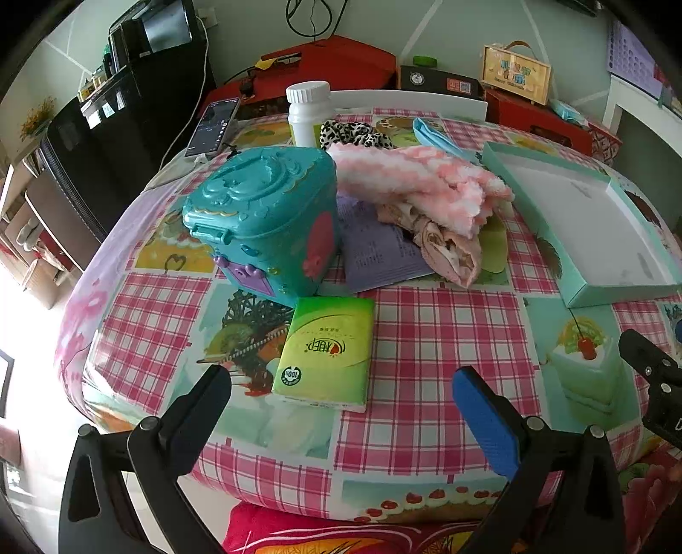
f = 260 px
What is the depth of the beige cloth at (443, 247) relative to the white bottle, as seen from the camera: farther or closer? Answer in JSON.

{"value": "closer"}

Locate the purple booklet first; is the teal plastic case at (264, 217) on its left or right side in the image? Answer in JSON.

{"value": "left"}

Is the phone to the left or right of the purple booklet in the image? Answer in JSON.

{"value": "left"}

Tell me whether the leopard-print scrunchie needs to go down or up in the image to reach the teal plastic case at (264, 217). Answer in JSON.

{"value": "down"}

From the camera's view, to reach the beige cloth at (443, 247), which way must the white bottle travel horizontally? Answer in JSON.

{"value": "right"}

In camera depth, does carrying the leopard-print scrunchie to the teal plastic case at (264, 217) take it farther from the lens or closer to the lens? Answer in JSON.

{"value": "closer"}

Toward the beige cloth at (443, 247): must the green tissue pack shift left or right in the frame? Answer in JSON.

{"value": "right"}

